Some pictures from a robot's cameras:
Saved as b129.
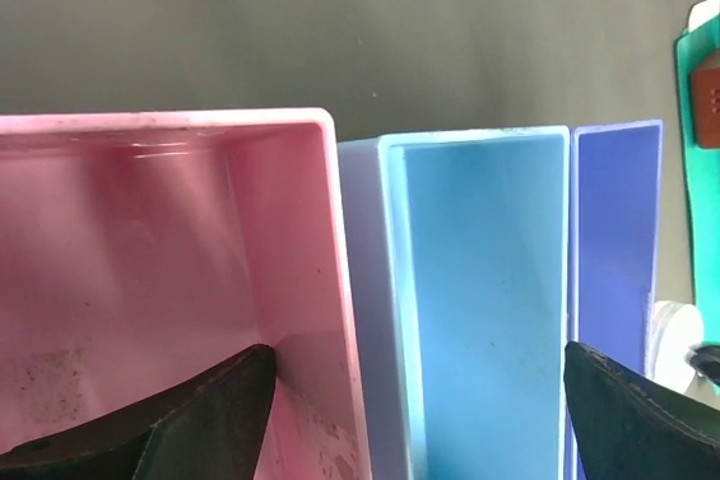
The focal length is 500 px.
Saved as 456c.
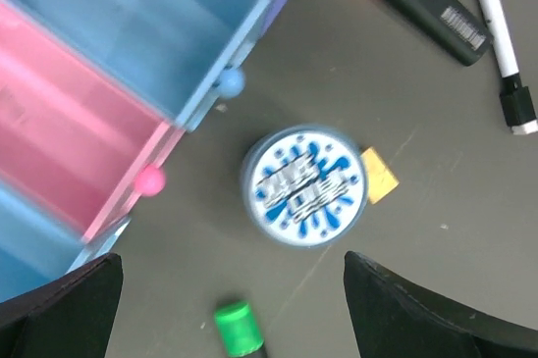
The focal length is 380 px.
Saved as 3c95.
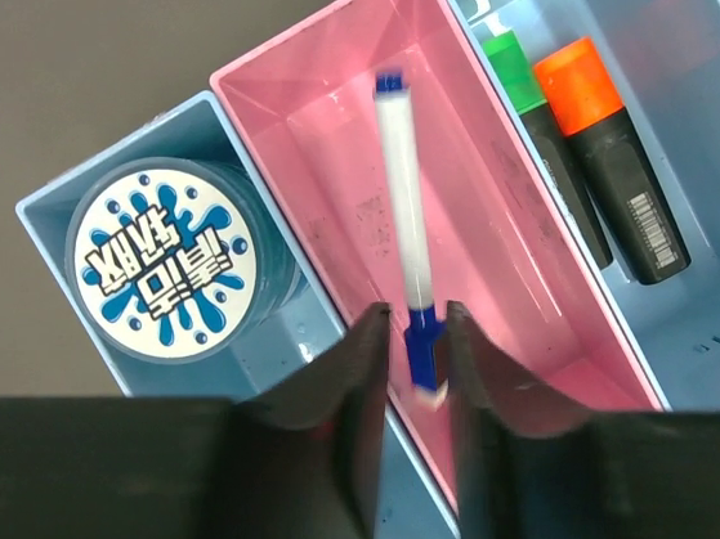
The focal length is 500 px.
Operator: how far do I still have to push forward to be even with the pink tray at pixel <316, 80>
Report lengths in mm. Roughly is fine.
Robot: ~96 mm
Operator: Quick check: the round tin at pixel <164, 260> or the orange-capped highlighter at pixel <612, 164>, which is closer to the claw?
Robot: The round tin
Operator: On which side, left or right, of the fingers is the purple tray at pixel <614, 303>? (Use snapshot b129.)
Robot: Right
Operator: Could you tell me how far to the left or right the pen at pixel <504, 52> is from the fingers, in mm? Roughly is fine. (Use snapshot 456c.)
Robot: Right: 176 mm
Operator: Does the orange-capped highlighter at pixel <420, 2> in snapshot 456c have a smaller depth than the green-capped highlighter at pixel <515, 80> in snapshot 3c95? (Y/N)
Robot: N
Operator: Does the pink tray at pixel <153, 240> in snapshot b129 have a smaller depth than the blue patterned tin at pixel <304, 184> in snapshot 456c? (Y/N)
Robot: Y
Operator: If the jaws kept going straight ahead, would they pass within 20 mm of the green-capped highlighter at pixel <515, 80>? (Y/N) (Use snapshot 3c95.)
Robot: N
